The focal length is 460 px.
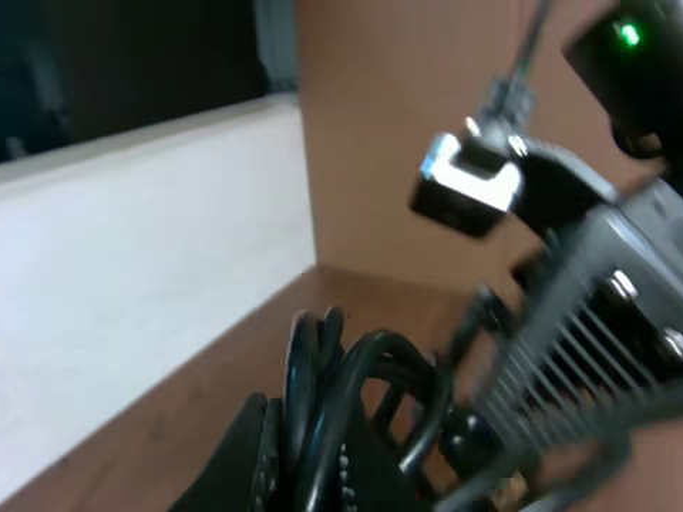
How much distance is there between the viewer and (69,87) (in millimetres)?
640

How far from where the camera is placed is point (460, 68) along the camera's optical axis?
2.566 ft

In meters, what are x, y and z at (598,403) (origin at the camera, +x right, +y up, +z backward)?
(0.077, -0.044, -0.144)

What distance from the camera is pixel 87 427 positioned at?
62.6 cm

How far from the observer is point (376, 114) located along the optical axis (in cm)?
88.6

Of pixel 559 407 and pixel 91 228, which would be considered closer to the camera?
pixel 559 407

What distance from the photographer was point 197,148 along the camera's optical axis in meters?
0.735

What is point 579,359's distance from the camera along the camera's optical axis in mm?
149

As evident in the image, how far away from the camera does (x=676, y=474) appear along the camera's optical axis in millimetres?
538

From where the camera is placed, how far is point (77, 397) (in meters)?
0.607

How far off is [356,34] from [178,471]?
766mm

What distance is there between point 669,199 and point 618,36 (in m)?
0.086

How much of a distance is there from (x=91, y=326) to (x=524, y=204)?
59.8cm

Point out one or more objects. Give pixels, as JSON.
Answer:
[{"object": "cords", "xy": [343, 384]}]

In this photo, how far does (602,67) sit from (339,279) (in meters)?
0.833

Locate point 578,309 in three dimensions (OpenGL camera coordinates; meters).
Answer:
(0.072, -0.016, -0.147)

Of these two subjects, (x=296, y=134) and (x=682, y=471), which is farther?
(x=296, y=134)

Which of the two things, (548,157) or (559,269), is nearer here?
(559,269)
